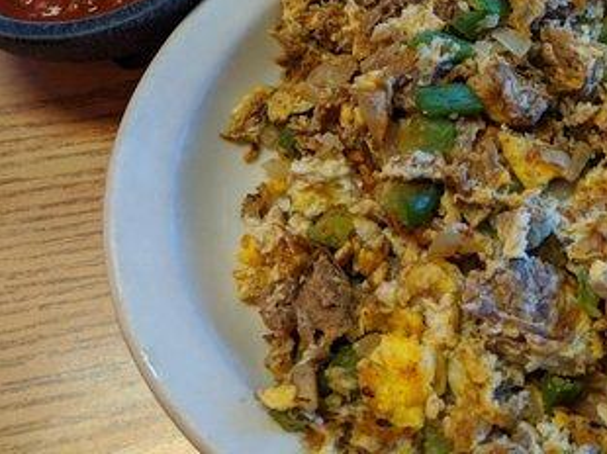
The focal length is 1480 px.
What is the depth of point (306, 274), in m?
0.468
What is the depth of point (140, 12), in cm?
50.1
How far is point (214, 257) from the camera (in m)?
0.483
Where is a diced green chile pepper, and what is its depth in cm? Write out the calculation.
Pixel: (449, 100)
Endpoints: (416, 98), (484, 104)
Span in the image = sqrt((484 - 416)^2 + (104 - 98)^2) = 68 px
Physical span: about 2.2 cm
Distance from the camera = focal length * physical span / span in the image = 1480 * 2.2 / 68 = 47.9 cm
